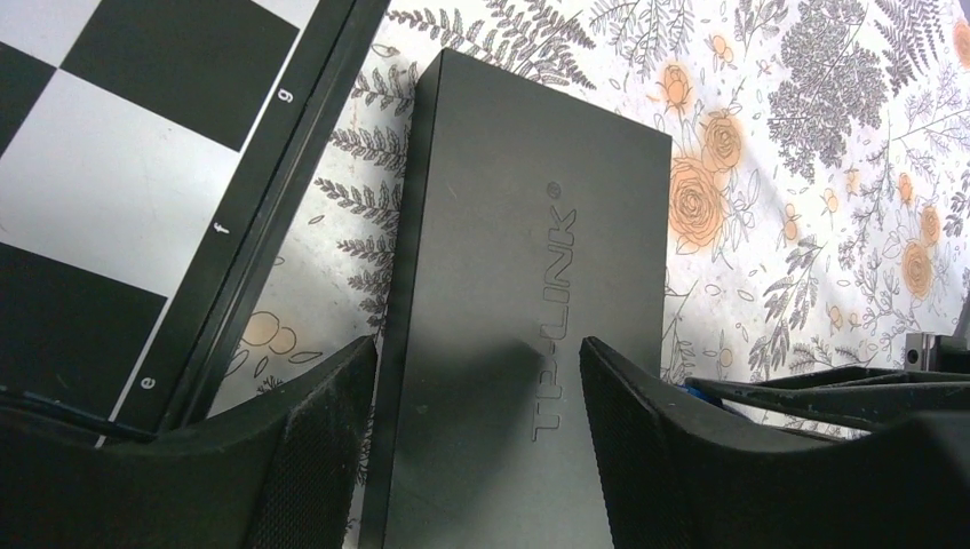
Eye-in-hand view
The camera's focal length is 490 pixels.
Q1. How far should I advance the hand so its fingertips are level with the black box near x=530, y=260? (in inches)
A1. about 1.0 inches

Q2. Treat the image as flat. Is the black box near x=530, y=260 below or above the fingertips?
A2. above

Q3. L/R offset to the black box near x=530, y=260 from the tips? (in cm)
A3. right: 1.6 centimetres

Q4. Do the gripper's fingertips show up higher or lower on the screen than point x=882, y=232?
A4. lower

